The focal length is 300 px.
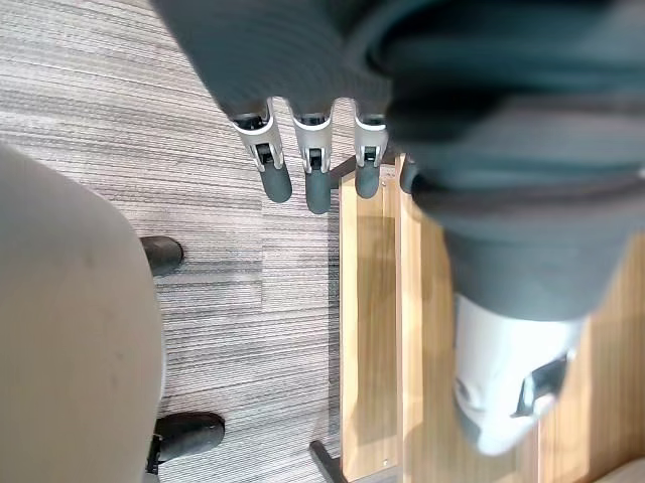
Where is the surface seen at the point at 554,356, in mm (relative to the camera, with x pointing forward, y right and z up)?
(72, 53, -25)

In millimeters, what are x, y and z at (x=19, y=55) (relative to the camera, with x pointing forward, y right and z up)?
(427, -448, 280)

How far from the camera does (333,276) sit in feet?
2.11

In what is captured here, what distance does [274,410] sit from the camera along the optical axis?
0.59 metres

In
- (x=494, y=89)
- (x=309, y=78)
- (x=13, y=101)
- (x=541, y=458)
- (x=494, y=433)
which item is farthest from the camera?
(x=13, y=101)

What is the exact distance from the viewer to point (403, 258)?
38.4 centimetres

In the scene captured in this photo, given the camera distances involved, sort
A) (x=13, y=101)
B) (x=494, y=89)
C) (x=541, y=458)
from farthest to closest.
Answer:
(x=13, y=101) > (x=541, y=458) > (x=494, y=89)

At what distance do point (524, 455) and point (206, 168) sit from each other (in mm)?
568

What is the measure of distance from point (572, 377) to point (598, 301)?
224 mm

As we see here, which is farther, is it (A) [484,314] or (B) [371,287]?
(B) [371,287]

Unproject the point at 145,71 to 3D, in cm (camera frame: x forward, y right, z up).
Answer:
(49.5, -30.1, 29.1)

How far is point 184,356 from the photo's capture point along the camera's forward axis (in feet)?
1.70

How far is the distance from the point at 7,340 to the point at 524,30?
0.15 m

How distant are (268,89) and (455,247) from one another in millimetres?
58

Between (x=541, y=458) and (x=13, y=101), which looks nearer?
(x=541, y=458)

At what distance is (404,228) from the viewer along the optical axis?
15.13 inches

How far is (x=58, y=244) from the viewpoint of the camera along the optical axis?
133mm

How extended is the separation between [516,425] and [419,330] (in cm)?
29.8

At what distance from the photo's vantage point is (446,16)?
39mm

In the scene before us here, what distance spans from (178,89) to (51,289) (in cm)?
51.1

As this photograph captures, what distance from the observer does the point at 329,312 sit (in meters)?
0.64

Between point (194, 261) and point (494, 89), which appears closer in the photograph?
point (494, 89)

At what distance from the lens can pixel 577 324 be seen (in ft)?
0.24
